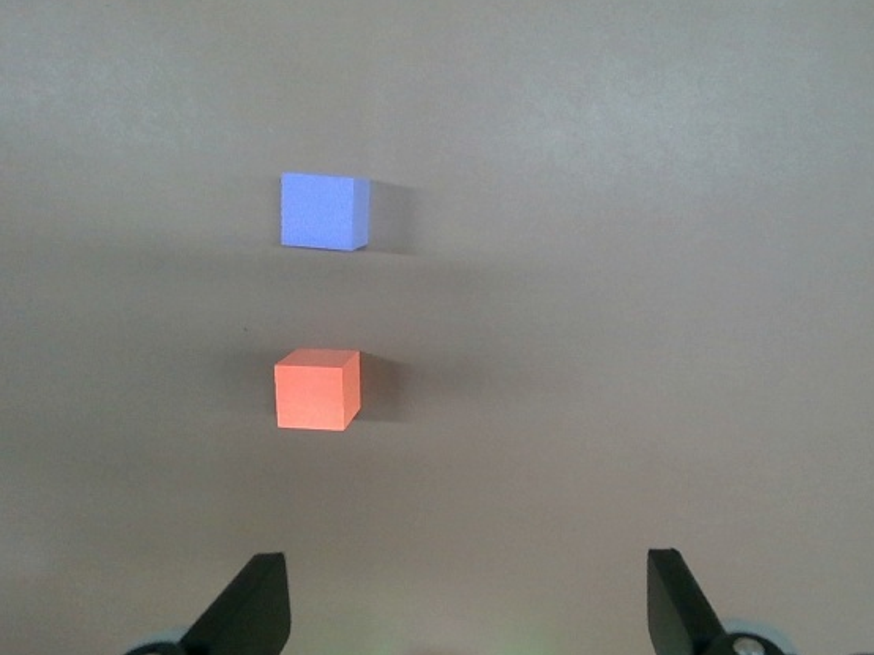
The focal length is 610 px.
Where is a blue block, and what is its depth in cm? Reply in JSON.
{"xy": [324, 209], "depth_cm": 50.2}
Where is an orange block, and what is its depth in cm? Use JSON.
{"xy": [317, 382], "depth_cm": 54.2}
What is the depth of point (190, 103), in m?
0.54
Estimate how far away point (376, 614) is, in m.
0.67
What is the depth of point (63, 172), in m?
0.56
